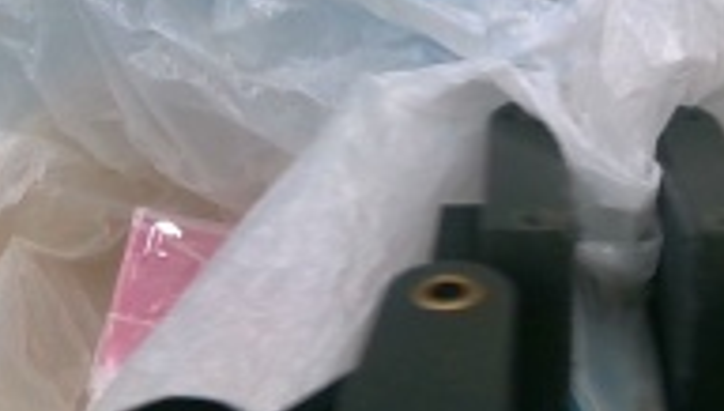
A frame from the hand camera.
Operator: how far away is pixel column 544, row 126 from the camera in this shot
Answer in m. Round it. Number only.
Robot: 0.09
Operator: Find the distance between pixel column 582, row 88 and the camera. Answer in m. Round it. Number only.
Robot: 0.09
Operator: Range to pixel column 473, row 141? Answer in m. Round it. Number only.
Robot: 0.10
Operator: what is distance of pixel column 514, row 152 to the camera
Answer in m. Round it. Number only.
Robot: 0.09
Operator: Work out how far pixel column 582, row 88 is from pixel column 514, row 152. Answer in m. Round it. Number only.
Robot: 0.01
